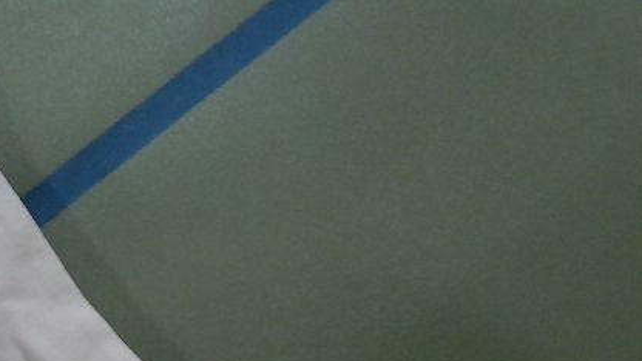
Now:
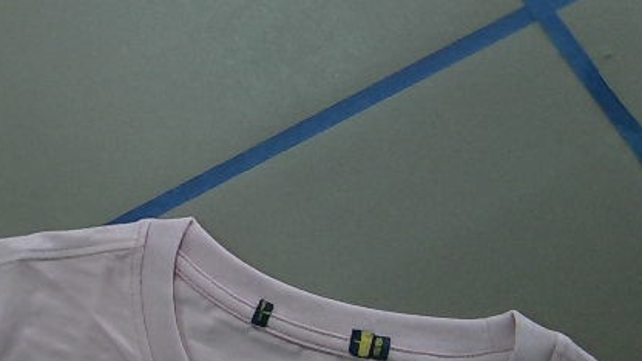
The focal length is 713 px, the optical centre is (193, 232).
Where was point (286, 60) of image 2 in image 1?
[73, 9]
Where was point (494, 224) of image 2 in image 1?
[515, 262]
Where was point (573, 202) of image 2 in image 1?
out of view
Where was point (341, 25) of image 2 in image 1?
out of view
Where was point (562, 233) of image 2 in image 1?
out of view
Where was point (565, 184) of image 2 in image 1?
[629, 161]
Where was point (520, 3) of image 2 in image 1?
out of view
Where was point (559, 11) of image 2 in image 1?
out of view
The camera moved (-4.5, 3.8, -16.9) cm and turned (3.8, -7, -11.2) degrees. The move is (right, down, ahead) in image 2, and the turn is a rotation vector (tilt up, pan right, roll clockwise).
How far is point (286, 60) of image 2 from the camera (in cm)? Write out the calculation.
Same point in image 1: (73, 9)
Lens distortion: small
Corrected for the turn = (73, 9) rotated by (-3.8, 7, 11.2) degrees = (202, 51)
Shift in x = 202 − 286 = -84 px
Pixels from centre = 202 − 193 = 9 px
Depth = (focal length × move right − pixels from centre × move ahead) / shift = (713 × (-4.5) − 9 × (-16.9)) / (-84) = (-3208.5 − (-152.1)) / (-84) = -3056.4 / (-84) = 36.4 cm
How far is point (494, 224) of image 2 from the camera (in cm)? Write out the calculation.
Same point in image 1: (515, 262)
Lens distortion: small
Corrected for the turn = (515, 262) rotated by (-3.8, 7, 11.2) degrees = (611, 389)
Shift in y = 389 − 224 = 165 px
Pixels from centre = 389 − 232 = 157 px
Depth = (focal length × move down − pixels from centre × move ahead) / shift = (713 × 3.8 − 157 × (-16.9)) / 165 = (2709.4 − (-2653.3)) / 165 = 5362.7 / 165 = 32.5 cm
